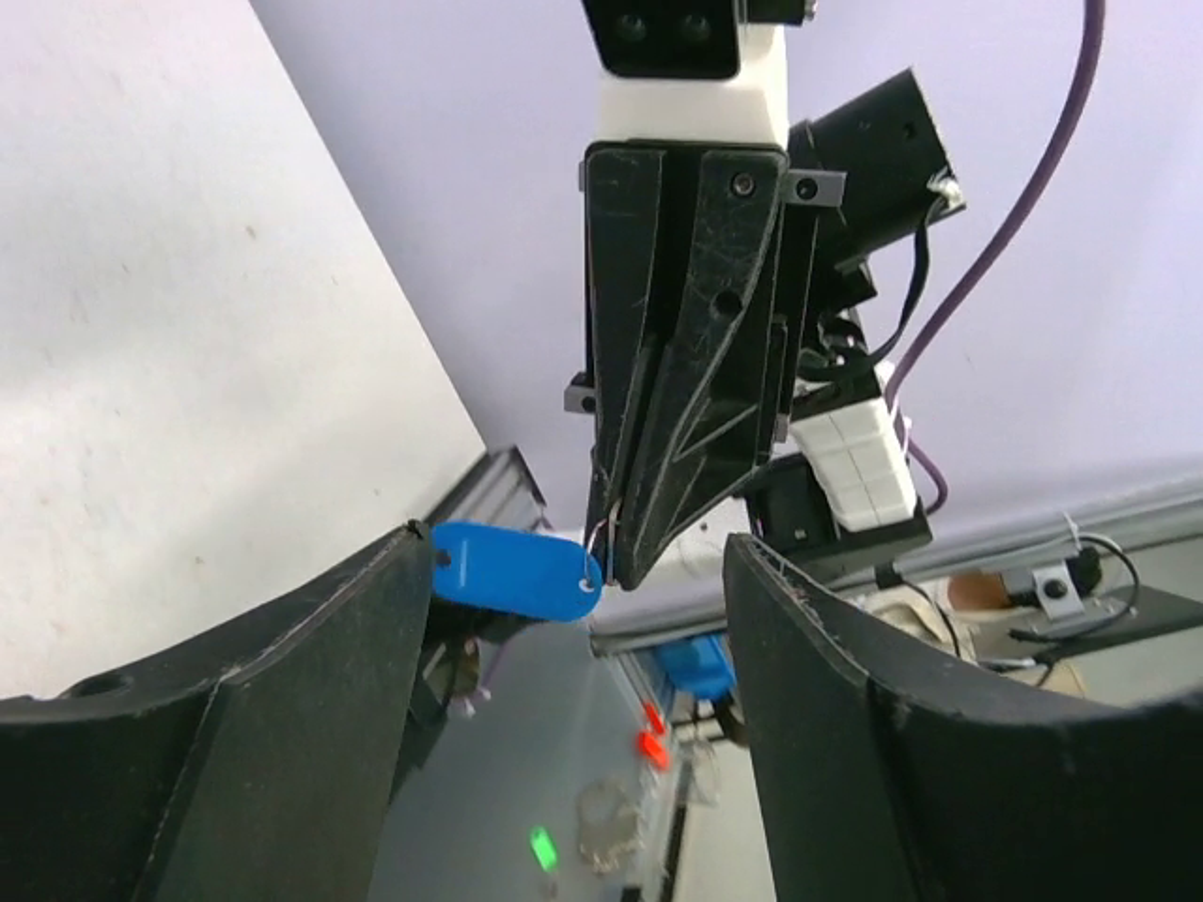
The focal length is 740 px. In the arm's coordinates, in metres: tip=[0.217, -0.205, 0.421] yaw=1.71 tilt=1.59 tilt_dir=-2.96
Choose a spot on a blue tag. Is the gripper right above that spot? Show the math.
Blue tag: pixel (491, 568)
Where the gripper would land: left of the picture
Error right in the picture ≈ 0.021 m
Error up in the picture ≈ 0.017 m
Picture right, in the arm's axes = (cos(yaw), sin(yaw)) = (cos(1.71), sin(1.71)) = (-0.139, 0.990)
Picture up, in the arm's axes = (-sin(yaw), cos(yaw)) = (-0.990, -0.139)
Move = error right * picture right + error up * picture up = 0.021 * (-0.139, 0.990) + 0.017 * (-0.990, -0.139) = (-0.020, 0.018) m
New position = tip + move = (0.217, -0.205) + (-0.020, 0.018) = (0.197, -0.187) m
Distance to move = sqrt((-0.020)^2 + 0.018^2) = 0.027 m
Lined up (within 0.02 m)? 0.027 >= 0.02, so no
